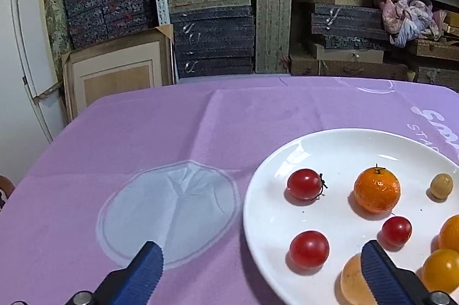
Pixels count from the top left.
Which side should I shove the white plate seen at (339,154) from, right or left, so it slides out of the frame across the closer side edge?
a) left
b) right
a) left
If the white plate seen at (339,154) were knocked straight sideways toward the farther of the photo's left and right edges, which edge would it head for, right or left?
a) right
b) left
b) left
